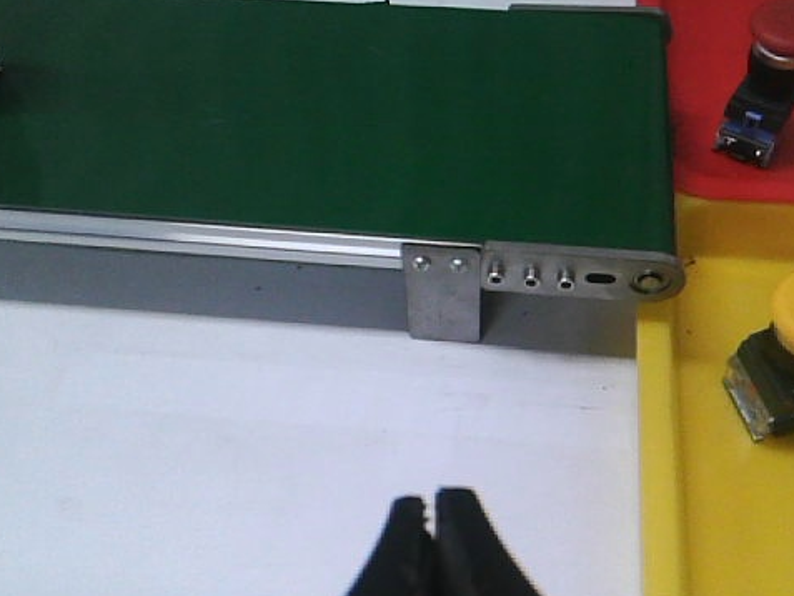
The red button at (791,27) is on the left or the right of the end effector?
right
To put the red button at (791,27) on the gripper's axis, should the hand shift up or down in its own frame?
Up.
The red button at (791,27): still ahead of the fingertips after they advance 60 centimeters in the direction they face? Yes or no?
No.
